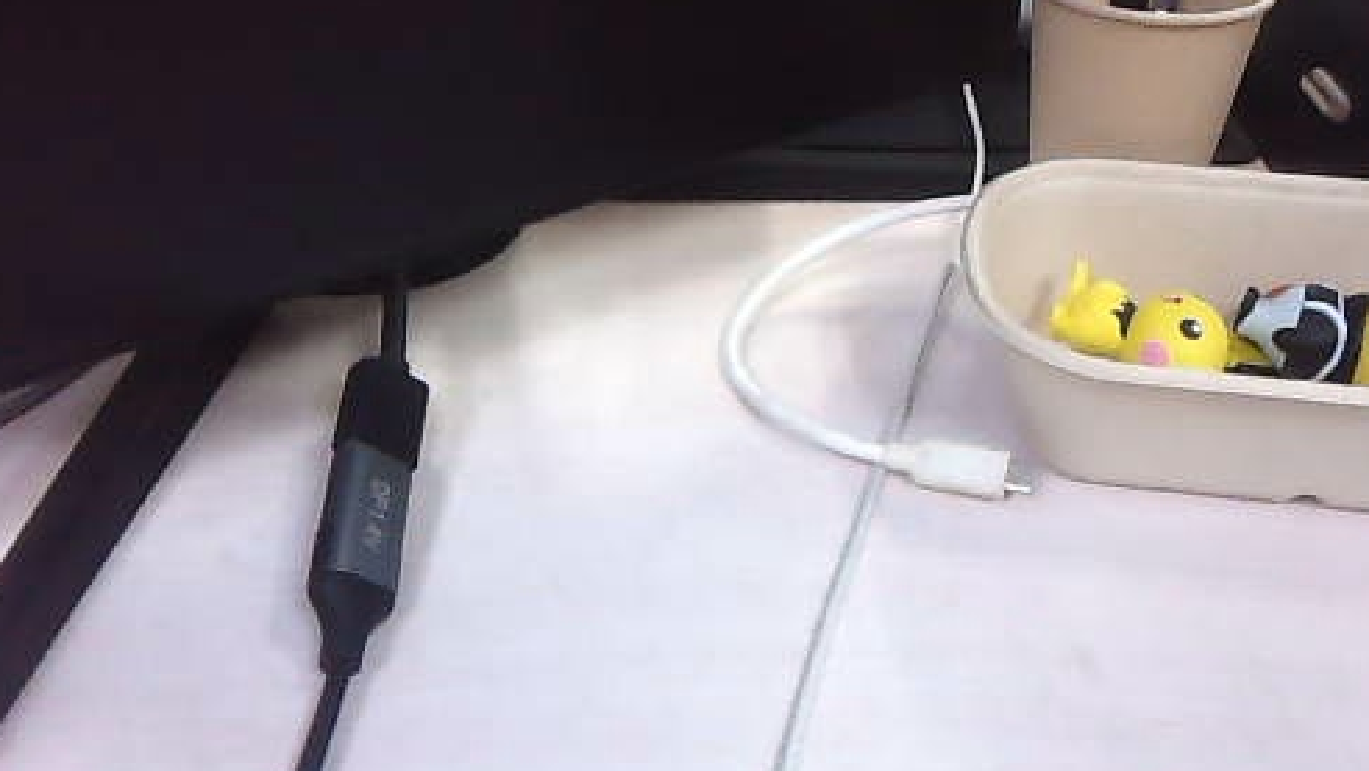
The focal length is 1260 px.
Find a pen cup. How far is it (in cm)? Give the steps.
Pixel: (1125, 82)
Endpoints: (1034, 47), (1249, 52)
Size in the image = √((1249 − 1034)² + (52 − 47)²) = 215 px
True size ≈ 6.3 cm
Depth = focal length × true size ÷ size in the image = 1260 × 6.3 ÷ 215 = 36.9 cm
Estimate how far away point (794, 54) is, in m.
0.371
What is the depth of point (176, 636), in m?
0.280
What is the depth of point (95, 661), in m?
0.273
